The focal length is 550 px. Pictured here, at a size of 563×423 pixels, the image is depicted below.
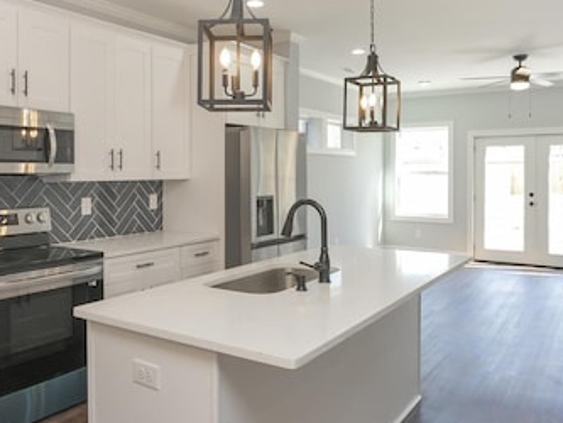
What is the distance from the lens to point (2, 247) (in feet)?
11.1

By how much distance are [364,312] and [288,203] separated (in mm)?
2646

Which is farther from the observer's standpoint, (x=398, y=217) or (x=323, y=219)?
(x=398, y=217)

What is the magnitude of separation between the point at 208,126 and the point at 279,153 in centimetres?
62

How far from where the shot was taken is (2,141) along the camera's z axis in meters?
3.03

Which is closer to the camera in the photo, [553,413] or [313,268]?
[313,268]

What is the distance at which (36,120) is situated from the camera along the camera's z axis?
3.20 metres

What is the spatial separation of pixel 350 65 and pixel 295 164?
2514 mm

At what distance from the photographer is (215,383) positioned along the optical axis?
1781 millimetres

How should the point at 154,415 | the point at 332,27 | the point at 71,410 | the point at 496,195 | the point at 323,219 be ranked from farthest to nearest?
the point at 496,195, the point at 332,27, the point at 71,410, the point at 323,219, the point at 154,415

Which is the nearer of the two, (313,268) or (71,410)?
(313,268)

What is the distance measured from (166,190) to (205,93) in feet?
2.92

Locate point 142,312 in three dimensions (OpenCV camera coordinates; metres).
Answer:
(-0.50, 0.36, 2.00)

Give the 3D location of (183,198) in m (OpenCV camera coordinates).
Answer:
(-0.82, -0.11, 4.54)

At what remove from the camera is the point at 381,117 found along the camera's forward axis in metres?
3.21

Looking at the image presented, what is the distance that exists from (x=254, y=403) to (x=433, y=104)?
7.71 meters

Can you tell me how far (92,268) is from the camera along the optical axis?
3316mm

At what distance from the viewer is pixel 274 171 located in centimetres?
445

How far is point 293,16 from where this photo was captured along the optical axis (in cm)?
449

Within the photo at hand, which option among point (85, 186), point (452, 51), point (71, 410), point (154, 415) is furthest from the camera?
point (452, 51)

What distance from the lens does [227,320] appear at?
1.91 meters

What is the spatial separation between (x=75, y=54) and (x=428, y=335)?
3623mm

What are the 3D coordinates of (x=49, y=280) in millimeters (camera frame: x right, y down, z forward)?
(-1297, 378, 3055)
